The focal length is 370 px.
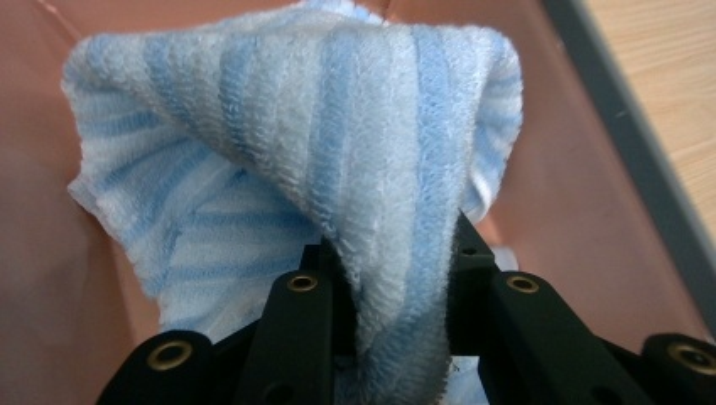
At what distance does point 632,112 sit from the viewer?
0.120 metres

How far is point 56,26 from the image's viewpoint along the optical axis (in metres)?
0.148

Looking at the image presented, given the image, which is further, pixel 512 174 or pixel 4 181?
pixel 512 174

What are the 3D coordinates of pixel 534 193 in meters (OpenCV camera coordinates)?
(0.080, -0.004, 0.166)

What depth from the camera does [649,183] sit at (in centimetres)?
12.0

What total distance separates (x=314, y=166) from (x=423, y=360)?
4.6 centimetres

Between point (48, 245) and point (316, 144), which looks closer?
point (316, 144)

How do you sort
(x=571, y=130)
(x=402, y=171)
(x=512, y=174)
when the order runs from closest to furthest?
(x=402, y=171) → (x=571, y=130) → (x=512, y=174)

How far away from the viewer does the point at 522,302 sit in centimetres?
6.7

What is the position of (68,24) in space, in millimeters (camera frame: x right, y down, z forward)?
(-120, -74, 150)

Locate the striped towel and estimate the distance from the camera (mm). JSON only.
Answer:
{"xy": [338, 152], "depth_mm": 76}

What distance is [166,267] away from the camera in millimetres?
118

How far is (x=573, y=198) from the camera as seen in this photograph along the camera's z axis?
0.485ft

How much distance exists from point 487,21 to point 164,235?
0.157 meters

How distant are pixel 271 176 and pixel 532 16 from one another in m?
0.124

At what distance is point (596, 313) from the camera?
0.151m

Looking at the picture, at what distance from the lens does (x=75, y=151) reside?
148 mm

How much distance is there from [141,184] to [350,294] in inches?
2.83
